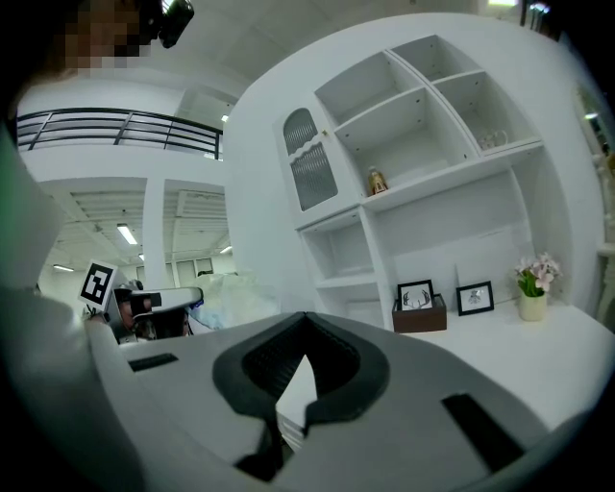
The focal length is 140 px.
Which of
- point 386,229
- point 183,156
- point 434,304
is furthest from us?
point 183,156

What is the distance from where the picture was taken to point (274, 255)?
1126 millimetres

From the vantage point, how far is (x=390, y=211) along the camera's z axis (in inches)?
23.78

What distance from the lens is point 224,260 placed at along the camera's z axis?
19.115ft

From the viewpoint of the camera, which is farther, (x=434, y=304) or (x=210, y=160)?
(x=210, y=160)

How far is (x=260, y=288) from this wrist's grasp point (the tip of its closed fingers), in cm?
9.9

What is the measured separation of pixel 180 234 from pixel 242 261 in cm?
327.3

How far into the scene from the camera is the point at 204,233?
363.7 cm

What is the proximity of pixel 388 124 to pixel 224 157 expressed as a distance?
2239 millimetres

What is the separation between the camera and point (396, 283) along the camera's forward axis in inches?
23.06

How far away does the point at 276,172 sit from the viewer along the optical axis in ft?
3.470

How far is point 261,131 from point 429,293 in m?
1.756

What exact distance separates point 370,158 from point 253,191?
1055 millimetres

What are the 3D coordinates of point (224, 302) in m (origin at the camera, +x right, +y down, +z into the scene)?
(-0.101, 0.071, 0.155)

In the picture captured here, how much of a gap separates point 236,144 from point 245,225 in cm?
111.7

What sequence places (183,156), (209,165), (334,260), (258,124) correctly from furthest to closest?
(209,165), (183,156), (258,124), (334,260)

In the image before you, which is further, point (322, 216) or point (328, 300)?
point (328, 300)

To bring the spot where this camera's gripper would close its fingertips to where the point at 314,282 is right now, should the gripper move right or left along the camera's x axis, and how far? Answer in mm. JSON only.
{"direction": "right", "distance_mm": 36}

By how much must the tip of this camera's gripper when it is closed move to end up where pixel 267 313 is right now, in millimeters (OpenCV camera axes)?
(-46, 40, 71)

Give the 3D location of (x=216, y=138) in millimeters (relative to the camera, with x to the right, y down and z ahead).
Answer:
(-1619, -1869, 1997)

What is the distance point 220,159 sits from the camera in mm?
2043

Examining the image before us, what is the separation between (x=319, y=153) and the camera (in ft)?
1.709

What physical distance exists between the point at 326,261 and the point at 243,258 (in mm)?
1101

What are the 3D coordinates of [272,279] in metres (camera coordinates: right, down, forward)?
(-0.293, 0.294, 1.166)

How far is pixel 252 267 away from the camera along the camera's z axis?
136.5 centimetres

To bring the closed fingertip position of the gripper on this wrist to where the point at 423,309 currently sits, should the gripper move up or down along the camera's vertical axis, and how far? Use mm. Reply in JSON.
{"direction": "down", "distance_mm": 181}

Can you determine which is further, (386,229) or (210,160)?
(210,160)
